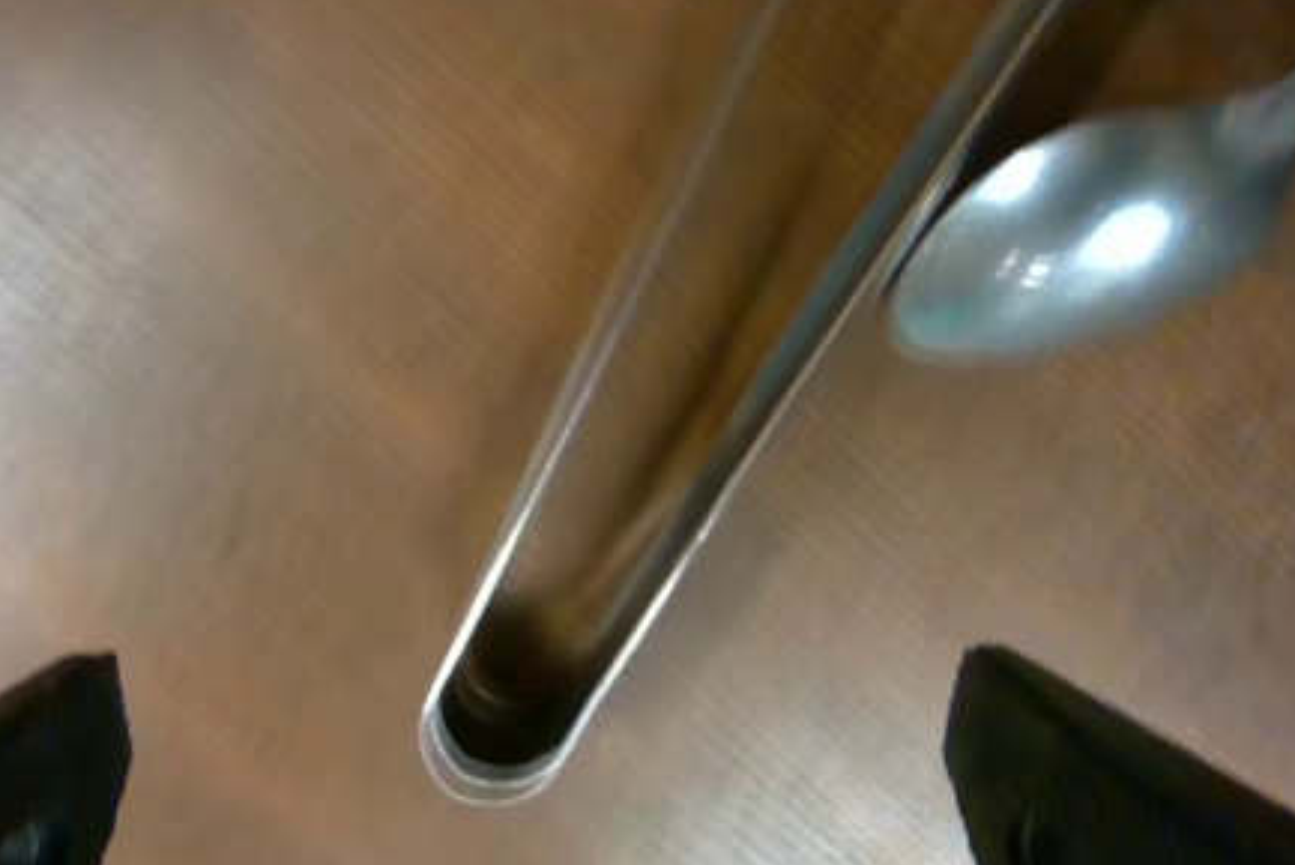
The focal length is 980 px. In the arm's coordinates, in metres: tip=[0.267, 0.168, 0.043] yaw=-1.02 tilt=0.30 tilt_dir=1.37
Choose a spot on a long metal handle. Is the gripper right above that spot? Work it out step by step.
Long metal handle: pixel (806, 330)
Spot straight below the gripper: (617, 493)
Gap right in the picture ≈ 0.025 m
Gap up in the picture ≈ 0.027 m
Picture right, in the arm's axes = (cos(yaw), sin(yaw)) = (cos(-1.02), sin(-1.02)) = (0.523, -0.852)
Picture up, in the arm's axes = (-sin(yaw), cos(yaw)) = (0.852, 0.523)
Move = gap right * picture right + gap up * picture up = 0.025 * (0.523, -0.852) + 0.027 * (0.852, 0.523) = (0.036, -0.007) m
New position = tip + move = (0.267, 0.168) + (0.036, -0.007) = (0.303, 0.161) m
Length of the move = sqrt(0.036^2 + (-0.007)^2) = 0.037 m
Lined up (within 0.02 m)? 0.037 >= 0.02, so no
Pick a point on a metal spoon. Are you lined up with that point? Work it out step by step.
Metal spoon: pixel (1066, 252)
Spot straight below the gripper: (617, 493)
Gap right in the picture ≈ 0.053 m
Gap up in the picture ≈ 0.041 m
Picture right, in the arm's axes = (cos(yaw), sin(yaw)) = (cos(-1.02), sin(-1.02)) = (0.523, -0.852)
Picture up, in the arm's axes = (-sin(yaw), cos(yaw)) = (0.852, 0.523)
Move = gap right * picture right + gap up * picture up = 0.053 * (0.523, -0.852) + 0.041 * (0.852, 0.523) = (0.063, -0.024) m
New position = tip + move = (0.267, 0.168) + (0.063, -0.024) = (0.330, 0.144) m
Length of the move = sqrt(0.063^2 + (-0.024)^2) = 0.067 m
Lined up (within 0.02 m)? 0.067 >= 0.02, so no
